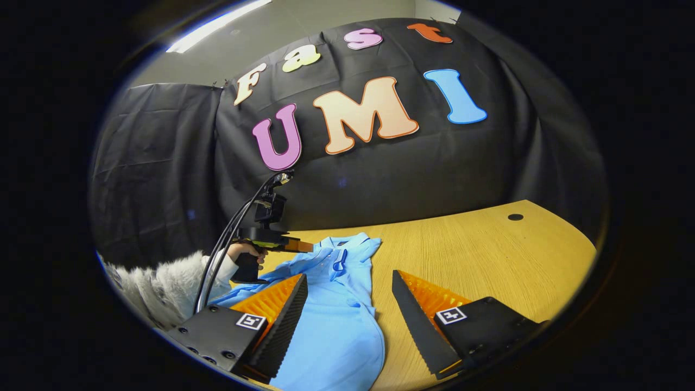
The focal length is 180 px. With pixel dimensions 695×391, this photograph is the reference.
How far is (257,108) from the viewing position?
68.9 centimetres

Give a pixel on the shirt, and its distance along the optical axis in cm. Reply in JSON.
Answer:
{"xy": [336, 326], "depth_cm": 20.9}

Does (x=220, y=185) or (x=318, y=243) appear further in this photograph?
(x=220, y=185)

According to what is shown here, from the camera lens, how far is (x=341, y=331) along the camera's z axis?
0.20 meters

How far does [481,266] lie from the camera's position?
0.794ft

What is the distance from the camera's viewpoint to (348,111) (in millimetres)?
593

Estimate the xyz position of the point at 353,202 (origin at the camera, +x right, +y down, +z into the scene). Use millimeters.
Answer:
(23, 9, 681)

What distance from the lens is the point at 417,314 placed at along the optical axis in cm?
7.6

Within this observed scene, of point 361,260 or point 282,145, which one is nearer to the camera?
point 361,260

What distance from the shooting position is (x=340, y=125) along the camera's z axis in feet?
2.01

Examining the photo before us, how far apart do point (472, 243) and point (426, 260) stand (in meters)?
0.14

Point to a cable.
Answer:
(228, 245)

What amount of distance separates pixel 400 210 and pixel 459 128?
42.0cm

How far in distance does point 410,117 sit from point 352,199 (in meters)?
0.42

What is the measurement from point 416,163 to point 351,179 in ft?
0.83

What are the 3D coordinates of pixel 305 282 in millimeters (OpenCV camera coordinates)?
(-37, 81, 134)

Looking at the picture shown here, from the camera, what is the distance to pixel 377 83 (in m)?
0.54

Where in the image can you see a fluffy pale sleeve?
(163,282)

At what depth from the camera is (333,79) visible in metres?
0.58

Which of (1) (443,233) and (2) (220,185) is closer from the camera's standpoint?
(1) (443,233)
